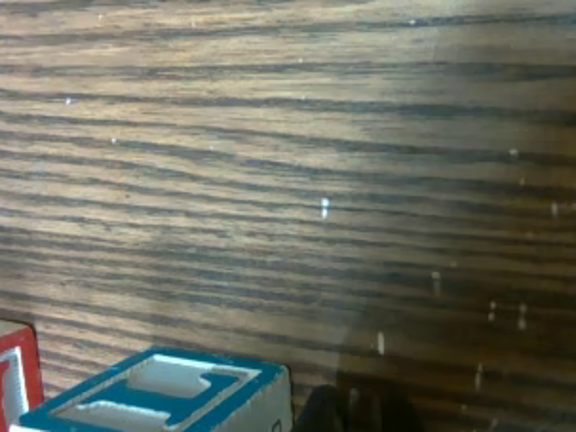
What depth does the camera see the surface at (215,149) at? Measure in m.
Somewhere near 0.11 m.
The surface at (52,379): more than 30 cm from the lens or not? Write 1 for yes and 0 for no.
0
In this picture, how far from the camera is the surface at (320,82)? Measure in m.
Approximately 0.09 m.
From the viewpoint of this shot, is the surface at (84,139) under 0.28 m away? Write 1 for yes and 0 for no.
1
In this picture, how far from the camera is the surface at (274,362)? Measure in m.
The surface at (274,362) sits about 0.11 m away.
